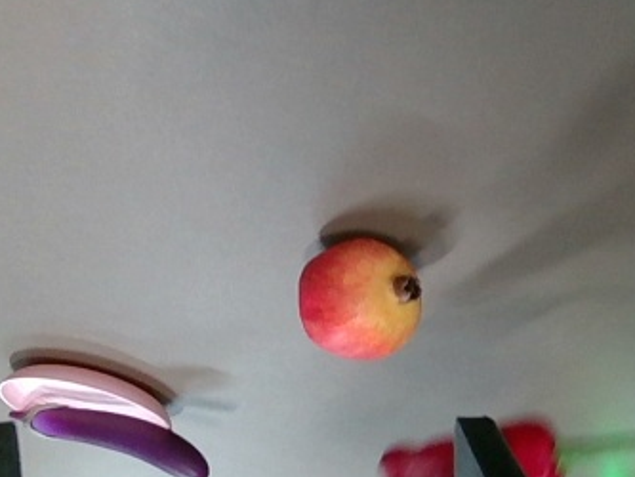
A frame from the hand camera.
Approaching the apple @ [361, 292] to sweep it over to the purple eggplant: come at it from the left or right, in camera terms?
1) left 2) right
2)
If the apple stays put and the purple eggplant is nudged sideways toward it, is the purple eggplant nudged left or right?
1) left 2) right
2)
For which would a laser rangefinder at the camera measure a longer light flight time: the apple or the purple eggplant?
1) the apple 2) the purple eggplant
2)
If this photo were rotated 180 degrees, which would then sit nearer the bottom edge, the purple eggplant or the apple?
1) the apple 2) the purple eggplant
1)
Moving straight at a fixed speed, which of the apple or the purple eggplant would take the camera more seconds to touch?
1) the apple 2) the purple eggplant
2)
